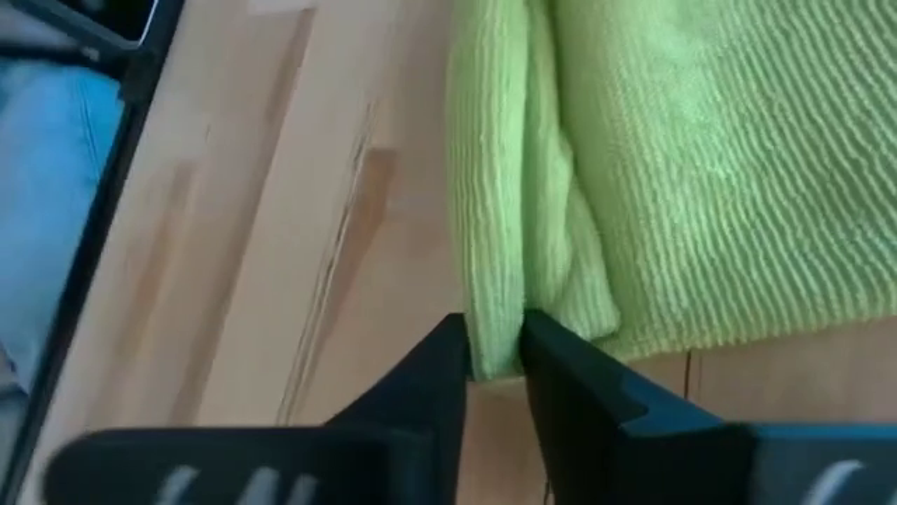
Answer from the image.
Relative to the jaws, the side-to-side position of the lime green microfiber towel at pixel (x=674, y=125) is 38 millimetres to the right.
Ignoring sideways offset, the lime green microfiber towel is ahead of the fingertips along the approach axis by 8 millimetres.
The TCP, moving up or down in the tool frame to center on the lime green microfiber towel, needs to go 47 millimetres up.
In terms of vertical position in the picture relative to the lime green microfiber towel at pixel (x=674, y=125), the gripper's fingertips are further down.
